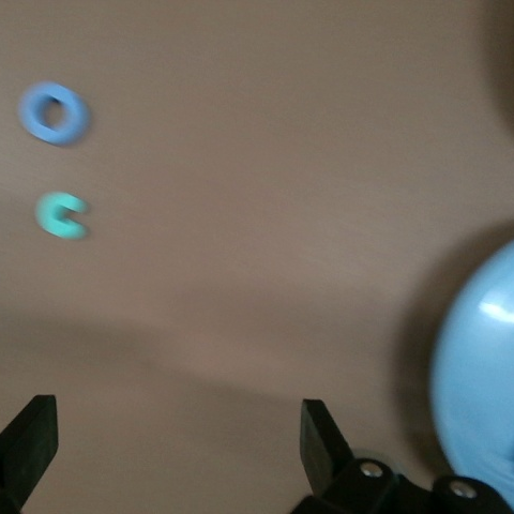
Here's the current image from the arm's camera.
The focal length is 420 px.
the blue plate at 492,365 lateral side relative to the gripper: right
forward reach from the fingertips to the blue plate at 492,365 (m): 0.11
